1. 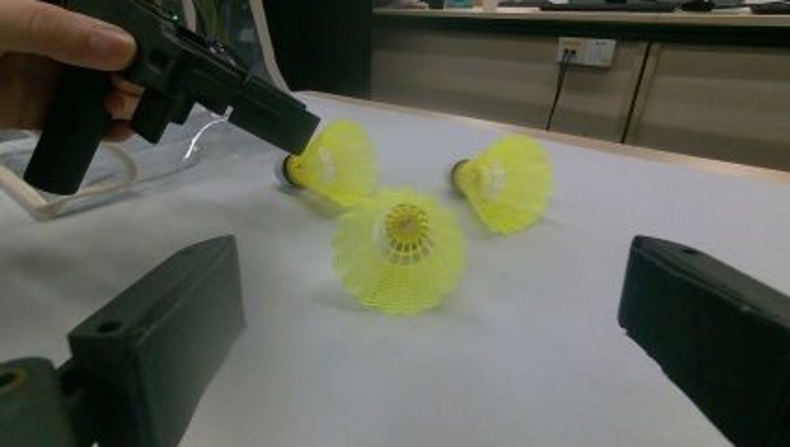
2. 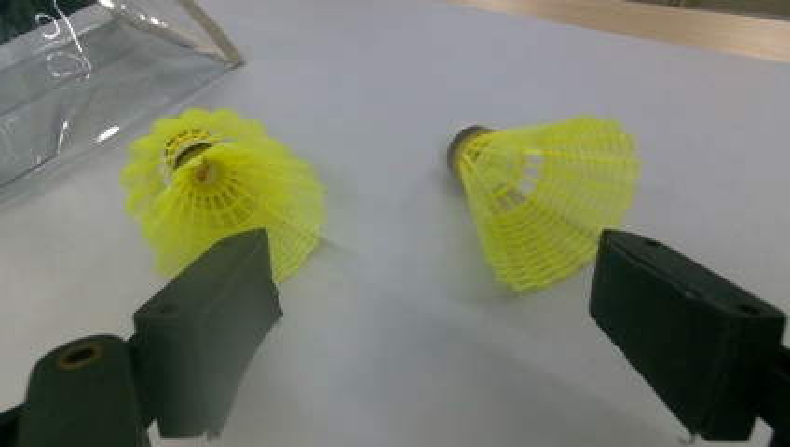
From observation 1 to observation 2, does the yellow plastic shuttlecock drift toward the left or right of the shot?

right

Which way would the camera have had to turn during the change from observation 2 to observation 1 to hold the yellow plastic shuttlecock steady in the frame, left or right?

left

